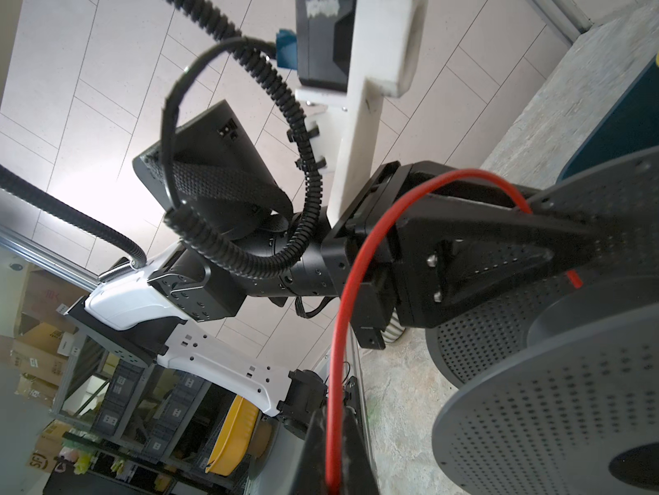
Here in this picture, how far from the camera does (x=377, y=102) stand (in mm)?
126

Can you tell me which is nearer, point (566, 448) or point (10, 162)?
point (566, 448)

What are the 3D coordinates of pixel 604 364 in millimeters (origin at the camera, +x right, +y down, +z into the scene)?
(74, 29, 71)

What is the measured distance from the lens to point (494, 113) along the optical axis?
0.611m

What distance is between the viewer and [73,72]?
0.623m

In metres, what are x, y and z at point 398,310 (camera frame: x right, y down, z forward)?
(0.036, 0.032, 0.143)

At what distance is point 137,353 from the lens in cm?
36.4

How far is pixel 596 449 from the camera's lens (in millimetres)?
88

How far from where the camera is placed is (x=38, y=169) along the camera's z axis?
0.683 m

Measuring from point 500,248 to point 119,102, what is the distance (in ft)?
2.614

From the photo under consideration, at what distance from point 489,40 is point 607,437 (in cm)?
69.7

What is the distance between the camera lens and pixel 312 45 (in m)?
0.113

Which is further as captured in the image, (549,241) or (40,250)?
(40,250)

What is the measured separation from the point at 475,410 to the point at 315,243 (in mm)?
103

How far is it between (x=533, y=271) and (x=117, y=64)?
81.6cm

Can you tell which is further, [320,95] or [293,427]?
[293,427]

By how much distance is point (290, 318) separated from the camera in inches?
30.37

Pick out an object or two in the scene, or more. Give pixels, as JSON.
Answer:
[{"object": "cable", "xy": [337, 335]}]
